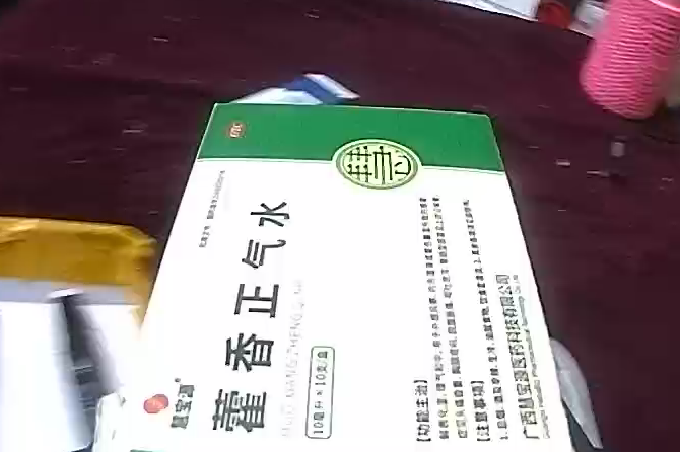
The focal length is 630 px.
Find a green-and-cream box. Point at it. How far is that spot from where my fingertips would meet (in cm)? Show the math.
Where the fingertips would meet: at (341, 391), depth: about 13.1 cm
Green-and-cream box: at (345, 403), depth: about 8.8 cm
Ahead = object depth - fingertip depth = 8.8 - 13.1 = -4.3 cm
Right of the fingertips: about 0.1 cm
Down from the fingertips: about -0.9 cm
Distance = sqrt(ahead^2 + right^2 + down^2) = sqrt((-4.3)^2 + 0.1^2 + (-0.9)^2) = 4.4 cm
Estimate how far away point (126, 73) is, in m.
0.443
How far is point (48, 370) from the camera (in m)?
0.245
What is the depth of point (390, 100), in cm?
47.4
